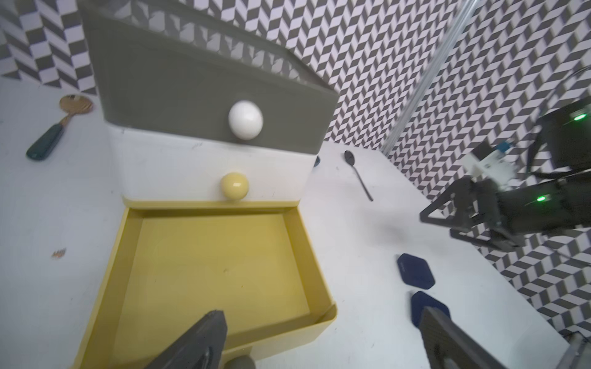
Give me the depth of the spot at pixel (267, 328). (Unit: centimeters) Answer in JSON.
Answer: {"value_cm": 23.8}
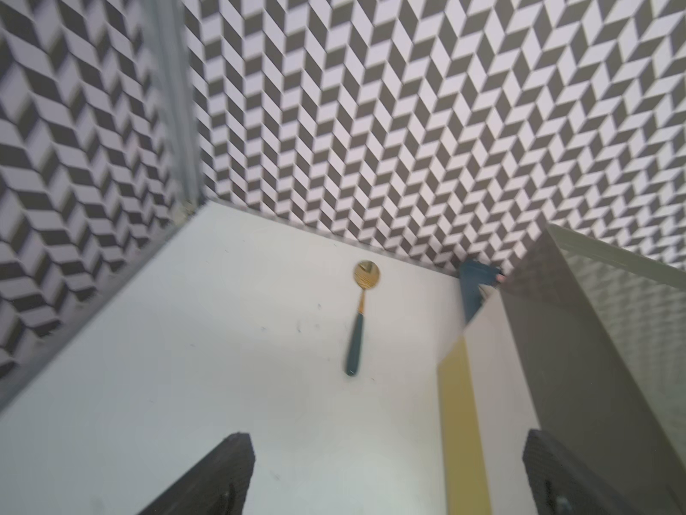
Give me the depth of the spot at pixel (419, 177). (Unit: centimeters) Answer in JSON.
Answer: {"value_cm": 44.9}
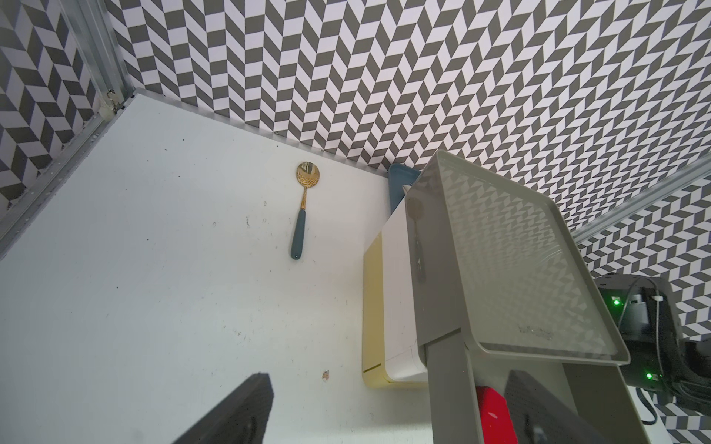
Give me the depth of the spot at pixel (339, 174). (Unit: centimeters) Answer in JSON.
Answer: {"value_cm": 52.1}
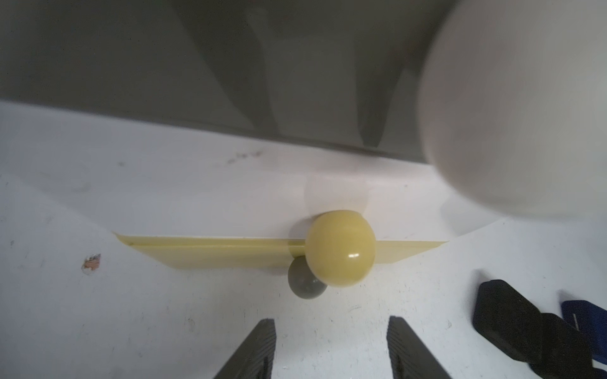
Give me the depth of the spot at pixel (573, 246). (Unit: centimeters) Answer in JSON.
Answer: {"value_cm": 31.8}
